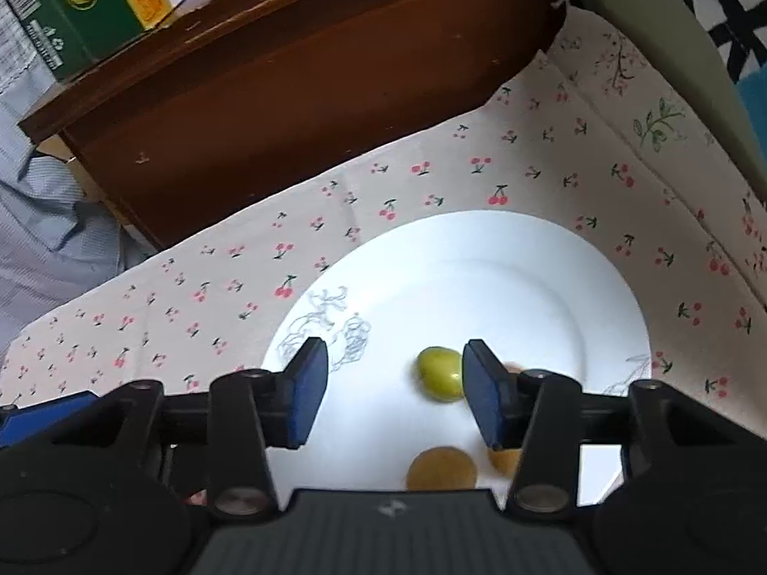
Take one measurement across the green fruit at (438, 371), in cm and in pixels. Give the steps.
Physical span ≈ 2.6 cm
Endpoints: (438, 347), (440, 401)
Span in pixels = √((440 - 438)² + (401 - 347)²) = 54 px
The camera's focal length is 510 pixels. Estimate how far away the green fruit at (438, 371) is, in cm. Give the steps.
Distance from the camera = focal length · physical span / span in pixels = 510 · 2.6 / 54 = 24.6 cm
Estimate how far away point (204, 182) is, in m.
0.45
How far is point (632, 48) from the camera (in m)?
0.25
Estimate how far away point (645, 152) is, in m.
0.25
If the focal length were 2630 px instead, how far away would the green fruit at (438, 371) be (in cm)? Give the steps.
Distance from the camera = focal length · physical span / span in pixels = 2630 · 2.6 / 54 = 126.6 cm
